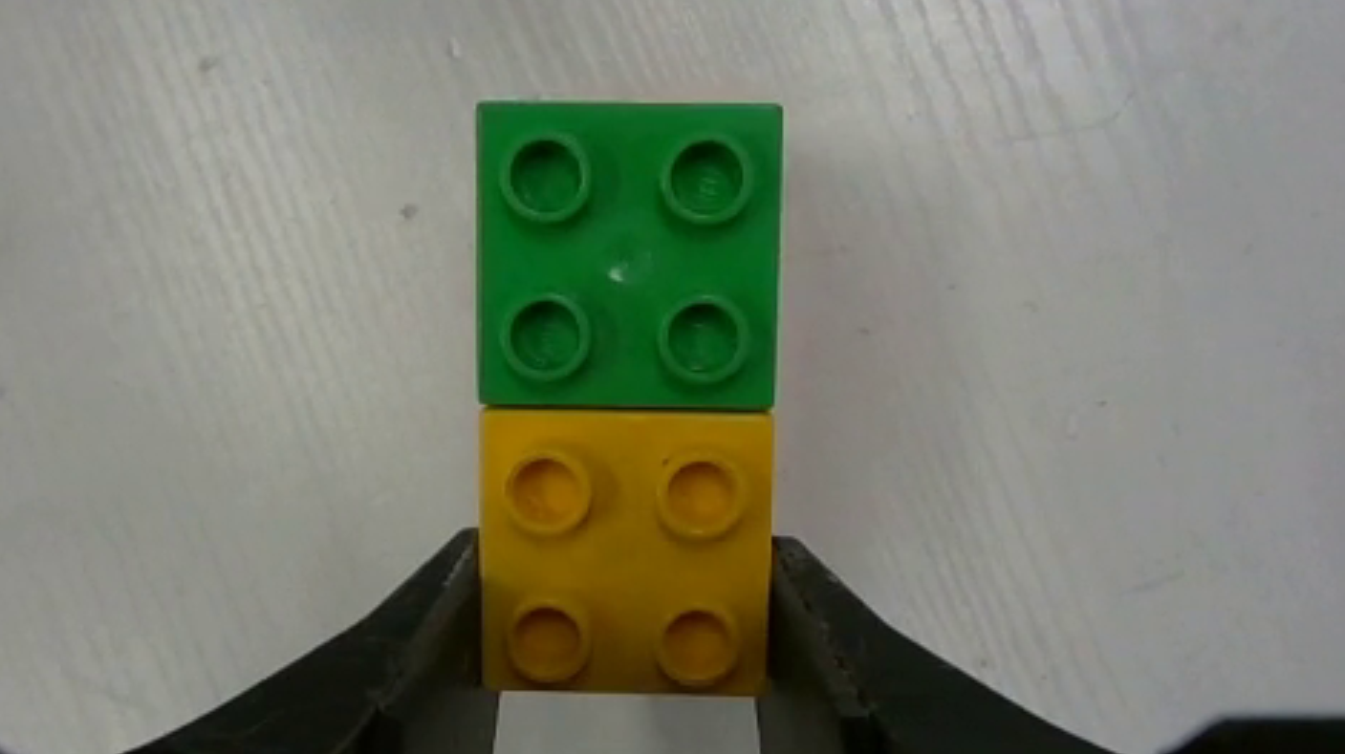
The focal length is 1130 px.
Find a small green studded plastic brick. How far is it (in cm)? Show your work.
Pixel: (629, 216)
Endpoints: (629, 104), (629, 405)
Size in pixels = 405 - 104 = 301 px
True size ~ 3.1 cm
Distance = focal length * true size / size in pixels = 1130 * 3.1 / 301 = 11.6 cm
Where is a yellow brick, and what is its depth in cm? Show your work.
Pixel: (623, 520)
Endpoints: (483, 548), (769, 555)
Size in pixels = sqrt((769 - 483)**2 + (555 - 548)**2) = 286 px
True size ~ 3.1 cm
Distance = focal length * true size / size in pixels = 1130 * 3.1 / 286 = 12.2 cm
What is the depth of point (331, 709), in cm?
8.7
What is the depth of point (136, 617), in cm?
18.5
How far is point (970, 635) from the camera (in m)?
0.170
